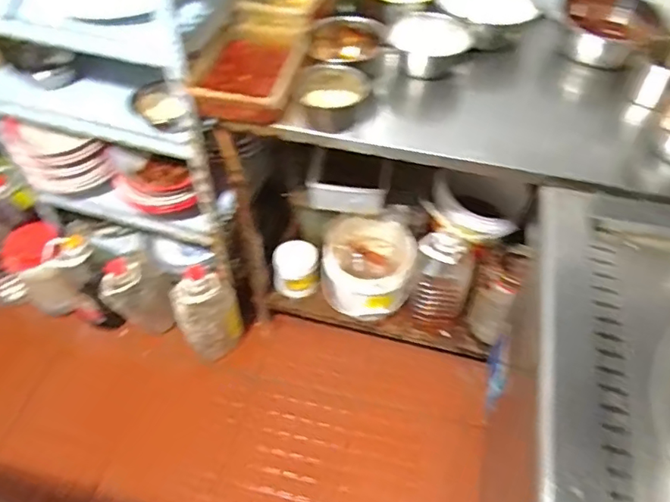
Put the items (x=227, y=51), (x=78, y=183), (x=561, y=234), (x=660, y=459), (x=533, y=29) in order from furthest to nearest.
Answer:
1. (x=78, y=183)
2. (x=533, y=29)
3. (x=227, y=51)
4. (x=561, y=234)
5. (x=660, y=459)

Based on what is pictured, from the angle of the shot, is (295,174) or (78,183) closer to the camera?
(78,183)

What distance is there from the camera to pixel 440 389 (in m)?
1.553

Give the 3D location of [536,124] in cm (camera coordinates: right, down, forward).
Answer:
(51.4, -32.2, 136.6)

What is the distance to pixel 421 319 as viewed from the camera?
1565 millimetres

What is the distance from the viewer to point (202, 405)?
165.6 centimetres

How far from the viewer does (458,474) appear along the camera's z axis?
1442mm

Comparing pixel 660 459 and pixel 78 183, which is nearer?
pixel 660 459

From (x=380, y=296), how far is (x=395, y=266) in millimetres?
107

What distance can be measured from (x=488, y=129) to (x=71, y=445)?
4.860ft

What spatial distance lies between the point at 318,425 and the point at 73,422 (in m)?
0.745

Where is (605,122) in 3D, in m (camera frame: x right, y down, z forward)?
(0.626, -0.298, 1.242)

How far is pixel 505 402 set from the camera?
1164 mm

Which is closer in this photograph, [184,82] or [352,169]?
[184,82]

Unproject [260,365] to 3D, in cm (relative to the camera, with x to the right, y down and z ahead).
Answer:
(-23.1, 35.5, 167.7)

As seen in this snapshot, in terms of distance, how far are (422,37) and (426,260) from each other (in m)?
0.578

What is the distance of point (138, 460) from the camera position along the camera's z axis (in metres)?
1.562

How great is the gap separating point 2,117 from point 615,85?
146.7cm

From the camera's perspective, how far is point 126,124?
56.57 inches

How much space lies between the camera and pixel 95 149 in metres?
1.354

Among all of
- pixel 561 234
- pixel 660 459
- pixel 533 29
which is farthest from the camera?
pixel 533 29

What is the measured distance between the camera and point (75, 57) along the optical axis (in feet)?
4.233

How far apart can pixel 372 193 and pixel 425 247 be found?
8.57 inches
